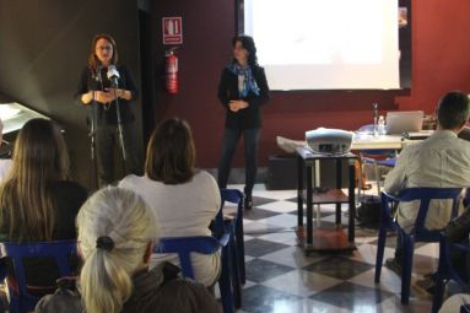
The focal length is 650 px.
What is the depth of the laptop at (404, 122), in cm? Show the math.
Opposite edges: (385, 123), (423, 122)
Real span: about 31.9 cm
Span in the image = sqrt((423 - 385)^2 + (123 - 122)^2) = 38 px
Distance = focal length * real span / span in the image = 650 * 31.9 / 38 = 545.7 cm
